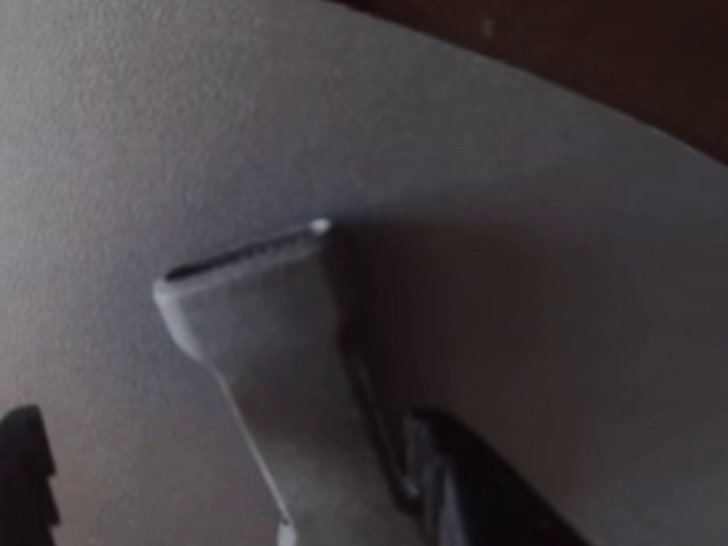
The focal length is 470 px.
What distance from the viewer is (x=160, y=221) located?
0.095m

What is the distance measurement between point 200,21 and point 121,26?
0.014m

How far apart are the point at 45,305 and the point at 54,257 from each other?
0.49 inches

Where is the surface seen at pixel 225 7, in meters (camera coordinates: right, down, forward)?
(-0.023, -0.044, 0.083)

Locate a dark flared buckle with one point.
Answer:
[268, 360]

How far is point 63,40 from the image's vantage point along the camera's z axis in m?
0.081

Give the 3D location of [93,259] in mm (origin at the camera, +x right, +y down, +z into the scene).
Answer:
(-57, -3, 96)

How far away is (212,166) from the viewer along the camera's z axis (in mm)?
92

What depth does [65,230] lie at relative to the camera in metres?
0.094

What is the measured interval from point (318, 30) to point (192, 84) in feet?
0.078

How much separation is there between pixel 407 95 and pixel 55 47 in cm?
6.2

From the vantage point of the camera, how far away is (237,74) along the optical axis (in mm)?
87

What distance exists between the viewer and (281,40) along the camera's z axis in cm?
8.5

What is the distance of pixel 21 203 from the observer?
0.297 feet

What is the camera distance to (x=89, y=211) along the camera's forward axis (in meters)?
0.093
